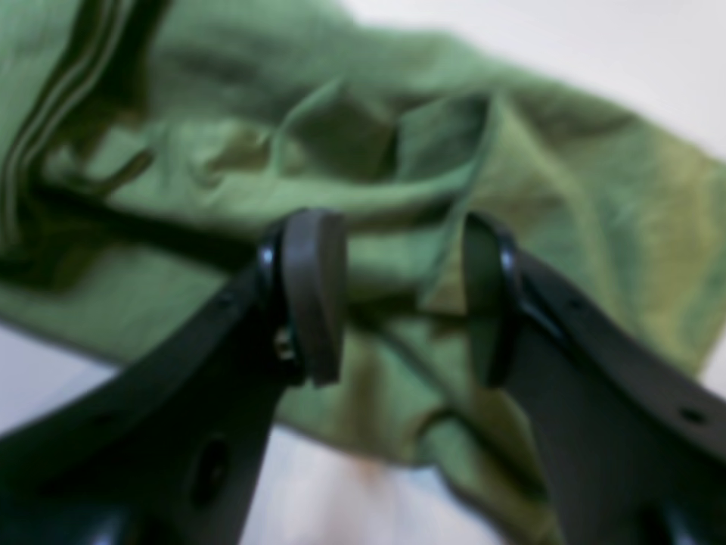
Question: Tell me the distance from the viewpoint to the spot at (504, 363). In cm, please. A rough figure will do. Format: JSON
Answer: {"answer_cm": 9}

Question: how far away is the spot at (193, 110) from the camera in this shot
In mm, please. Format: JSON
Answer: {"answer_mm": 150}

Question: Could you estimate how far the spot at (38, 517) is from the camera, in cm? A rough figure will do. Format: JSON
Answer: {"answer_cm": 4}

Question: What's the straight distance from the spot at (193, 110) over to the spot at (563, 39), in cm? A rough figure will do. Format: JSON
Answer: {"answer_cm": 16}

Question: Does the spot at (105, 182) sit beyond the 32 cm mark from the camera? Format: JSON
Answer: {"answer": false}

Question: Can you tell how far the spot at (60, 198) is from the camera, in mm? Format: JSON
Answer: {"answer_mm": 144}

